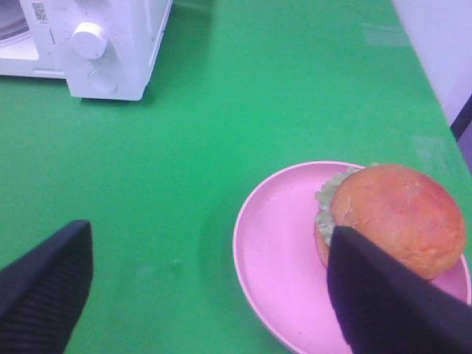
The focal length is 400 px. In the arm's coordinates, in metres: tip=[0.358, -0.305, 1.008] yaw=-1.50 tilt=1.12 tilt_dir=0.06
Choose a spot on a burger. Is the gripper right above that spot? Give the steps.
Burger: at (395, 218)
Going straight down, the gripper lands: below the picture
Error right in the picture ≈ 0.151 m
Error up in the picture ≈ 0.118 m
Picture right, in the arm's axes = (cos(yaw), sin(yaw)) = (cos(-1.50), sin(-1.50)) = (0.071, -0.997)
Picture up, in the arm's axes = (-sin(yaw), cos(yaw)) = (0.997, 0.071)
Move = error right × picture right + error up × picture up = 0.151 × (0.071, -0.997) + 0.118 × (0.997, 0.071) = (0.128, -0.142) m
Target = tip + move = (0.358, -0.305) + (0.128, -0.142) = (0.486, -0.447) m
Distance to move = √(0.128² + (-0.142)²) = 0.191 m
Lined up (within 0.02 m)? 0.191 ≥ 0.02, so no
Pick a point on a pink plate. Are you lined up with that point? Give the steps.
Pink plate: at (278, 265)
Going straight down, the gripper lands: below the picture
Error right in the picture ≈ 0.075 m
Error up in the picture ≈ 0.125 m
Picture right, in the arm's axes = (cos(yaw), sin(yaw)) = (cos(-1.50), sin(-1.50)) = (0.071, -0.997)
Picture up, in the arm's axes = (-sin(yaw), cos(yaw)) = (0.997, 0.071)
Move = error right × picture right + error up × picture up = 0.075 × (0.071, -0.997) + 0.125 × (0.997, 0.071) = (0.130, -0.066) m
Target = tip + move = (0.358, -0.305) + (0.130, -0.066) = (0.488, -0.371) m
Distance to move = √(0.130² + (-0.066)²) = 0.146 m
Lined up (within 0.02 m)? 0.146 ≥ 0.02, so no
